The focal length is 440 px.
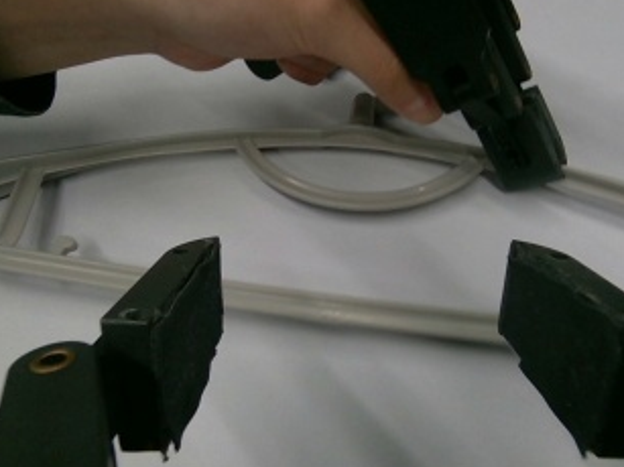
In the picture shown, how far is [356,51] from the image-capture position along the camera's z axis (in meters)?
0.156

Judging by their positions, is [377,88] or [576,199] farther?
[576,199]

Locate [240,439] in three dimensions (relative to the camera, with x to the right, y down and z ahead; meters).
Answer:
(-0.025, 0.071, 0.152)

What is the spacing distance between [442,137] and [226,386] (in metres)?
0.163

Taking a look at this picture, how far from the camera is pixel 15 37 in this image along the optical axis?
18.2cm

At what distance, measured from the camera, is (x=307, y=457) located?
0.148 meters

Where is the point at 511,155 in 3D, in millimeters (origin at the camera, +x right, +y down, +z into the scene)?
(91, -36, 199)

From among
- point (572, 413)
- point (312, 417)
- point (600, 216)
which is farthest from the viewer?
point (600, 216)

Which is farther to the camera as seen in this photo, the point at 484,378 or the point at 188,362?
the point at 484,378

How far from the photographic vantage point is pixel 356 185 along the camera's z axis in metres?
0.217

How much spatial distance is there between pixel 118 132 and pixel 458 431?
0.227m

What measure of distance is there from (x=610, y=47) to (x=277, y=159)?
0.222 meters

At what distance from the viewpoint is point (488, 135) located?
19.7 centimetres

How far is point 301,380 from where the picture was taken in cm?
16.3

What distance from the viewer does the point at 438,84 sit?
0.154 metres

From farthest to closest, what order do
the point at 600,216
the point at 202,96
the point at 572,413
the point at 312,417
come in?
the point at 202,96 > the point at 600,216 > the point at 312,417 > the point at 572,413

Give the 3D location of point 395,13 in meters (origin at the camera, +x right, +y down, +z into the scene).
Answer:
(0.028, -0.073, 0.145)

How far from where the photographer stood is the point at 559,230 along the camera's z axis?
0.638 ft

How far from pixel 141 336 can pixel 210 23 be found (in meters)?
0.138

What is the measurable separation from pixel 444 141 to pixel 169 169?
0.143 m

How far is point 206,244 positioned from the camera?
0.096m

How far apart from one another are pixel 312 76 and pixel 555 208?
13.0 cm

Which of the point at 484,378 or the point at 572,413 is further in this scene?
the point at 484,378
